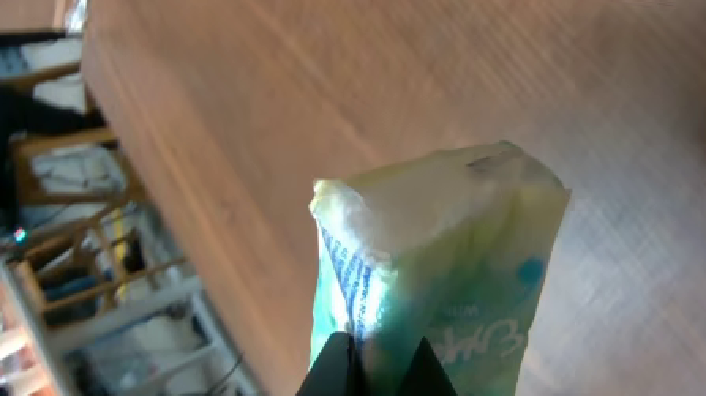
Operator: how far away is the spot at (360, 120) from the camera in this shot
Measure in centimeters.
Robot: Approx. 25.7 centimeters
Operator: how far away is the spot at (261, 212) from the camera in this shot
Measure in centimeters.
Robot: Approx. 35.1 centimeters
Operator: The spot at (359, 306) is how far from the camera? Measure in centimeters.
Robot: Approx. 8.5 centimeters
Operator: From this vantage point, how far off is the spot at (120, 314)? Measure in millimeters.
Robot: Approx. 2072 millimeters
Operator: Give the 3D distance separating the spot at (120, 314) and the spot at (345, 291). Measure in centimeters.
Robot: Approx. 222.8 centimeters
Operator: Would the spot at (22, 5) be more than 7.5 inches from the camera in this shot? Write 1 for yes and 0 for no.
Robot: 1
